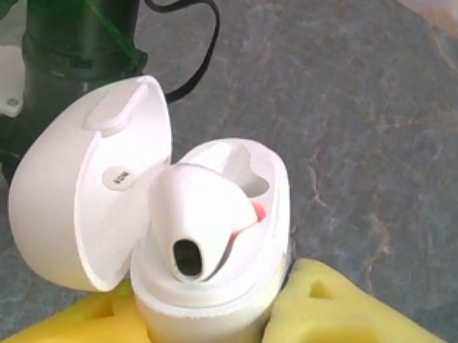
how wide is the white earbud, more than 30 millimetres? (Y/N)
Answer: N
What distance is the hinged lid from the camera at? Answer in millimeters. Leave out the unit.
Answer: 72
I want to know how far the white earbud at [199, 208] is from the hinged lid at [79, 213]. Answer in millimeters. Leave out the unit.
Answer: 15
